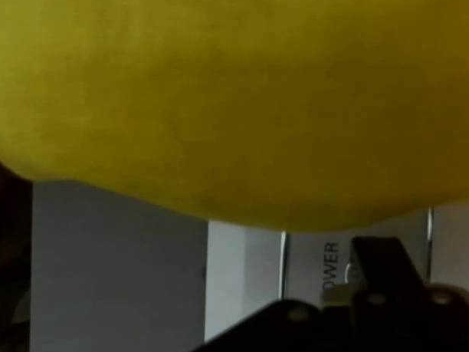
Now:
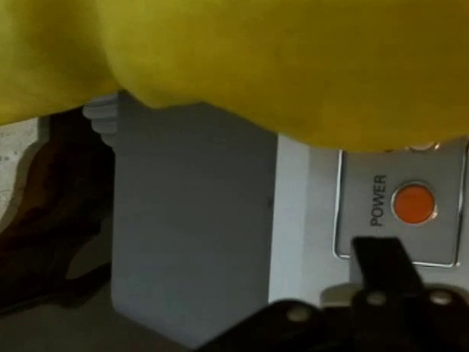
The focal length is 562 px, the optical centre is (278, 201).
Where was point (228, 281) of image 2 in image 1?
out of view
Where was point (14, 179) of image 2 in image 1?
out of view
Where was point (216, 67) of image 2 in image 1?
[94, 142]
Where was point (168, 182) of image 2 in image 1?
[91, 243]
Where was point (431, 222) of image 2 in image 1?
hidden
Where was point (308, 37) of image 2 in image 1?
[211, 106]
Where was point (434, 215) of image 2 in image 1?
hidden
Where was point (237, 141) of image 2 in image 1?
hidden
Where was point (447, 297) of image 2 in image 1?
on the gripper
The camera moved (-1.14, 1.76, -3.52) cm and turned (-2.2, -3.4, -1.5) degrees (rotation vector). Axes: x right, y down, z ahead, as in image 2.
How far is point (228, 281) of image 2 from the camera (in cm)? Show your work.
In image 1: out of view, so can't triangulate
Depth ~ 27.9 cm
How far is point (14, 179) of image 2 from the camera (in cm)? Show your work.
In image 1: out of view, so can't triangulate
Depth ~ 62.0 cm
